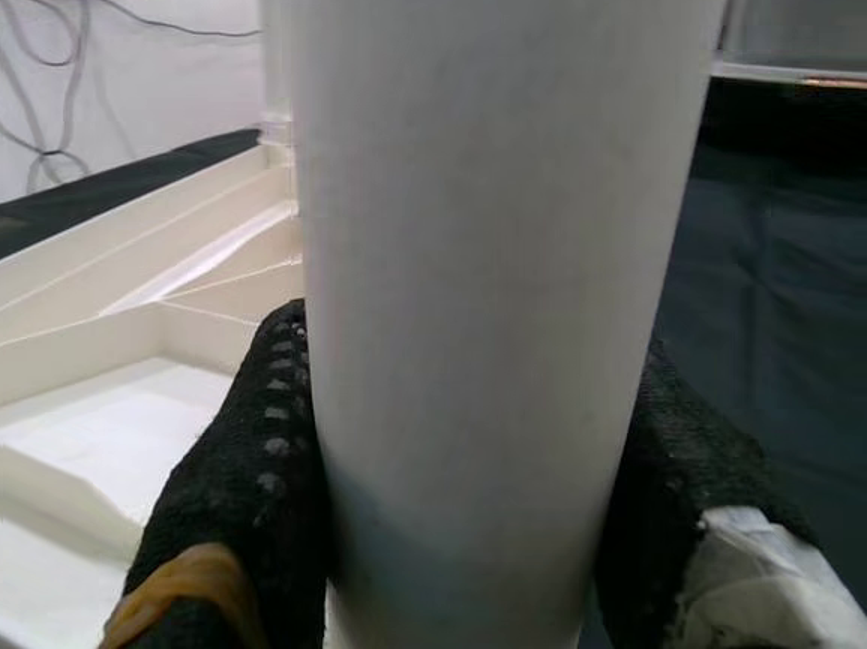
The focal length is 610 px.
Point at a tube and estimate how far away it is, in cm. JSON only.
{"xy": [498, 86], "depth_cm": 4.9}
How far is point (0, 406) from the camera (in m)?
0.302
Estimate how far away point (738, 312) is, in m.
0.444
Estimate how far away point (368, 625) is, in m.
0.070
